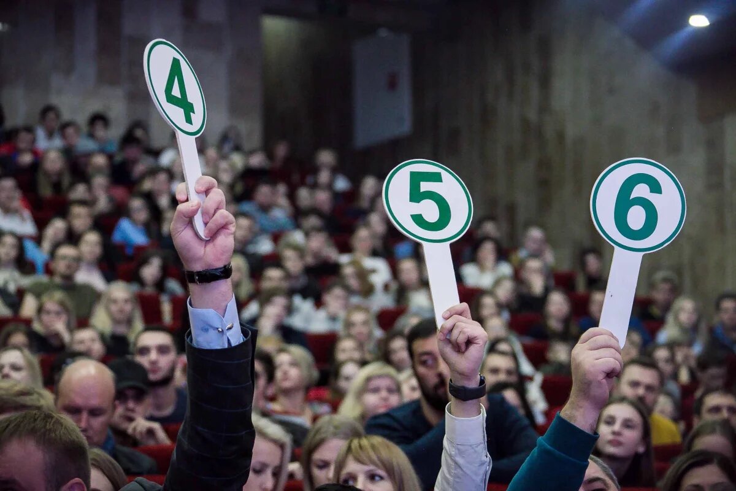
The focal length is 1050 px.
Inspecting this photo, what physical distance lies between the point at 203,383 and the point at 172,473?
10cm

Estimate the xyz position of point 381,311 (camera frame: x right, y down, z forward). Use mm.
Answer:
(61, 304, 4820)

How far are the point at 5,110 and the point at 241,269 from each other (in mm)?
3791

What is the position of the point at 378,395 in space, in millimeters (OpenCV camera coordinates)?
(29, 427, 2979)

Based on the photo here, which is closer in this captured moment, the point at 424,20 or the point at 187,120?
the point at 187,120

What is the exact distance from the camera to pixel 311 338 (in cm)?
442

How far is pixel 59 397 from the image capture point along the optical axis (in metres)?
2.32

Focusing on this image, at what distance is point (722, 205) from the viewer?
6230 millimetres

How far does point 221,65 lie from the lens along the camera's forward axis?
8383 mm

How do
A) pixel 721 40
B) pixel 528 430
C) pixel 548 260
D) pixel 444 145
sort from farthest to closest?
pixel 444 145 > pixel 548 260 > pixel 721 40 > pixel 528 430

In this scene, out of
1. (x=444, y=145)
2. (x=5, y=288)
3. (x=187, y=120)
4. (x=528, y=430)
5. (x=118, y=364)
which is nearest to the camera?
(x=187, y=120)

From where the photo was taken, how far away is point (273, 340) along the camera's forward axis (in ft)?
12.0

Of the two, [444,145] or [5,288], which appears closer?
[5,288]

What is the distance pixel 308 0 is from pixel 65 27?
195 centimetres

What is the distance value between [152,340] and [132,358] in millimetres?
83

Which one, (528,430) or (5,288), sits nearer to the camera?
(528,430)

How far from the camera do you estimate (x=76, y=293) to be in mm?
4398

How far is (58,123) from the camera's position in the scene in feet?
22.3

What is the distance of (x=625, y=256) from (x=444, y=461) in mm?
380

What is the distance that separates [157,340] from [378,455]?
4.73ft

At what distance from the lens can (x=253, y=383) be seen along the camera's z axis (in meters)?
1.19

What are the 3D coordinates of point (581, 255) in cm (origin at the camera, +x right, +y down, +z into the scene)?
(131, 6, 639)

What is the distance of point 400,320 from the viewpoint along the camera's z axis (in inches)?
157
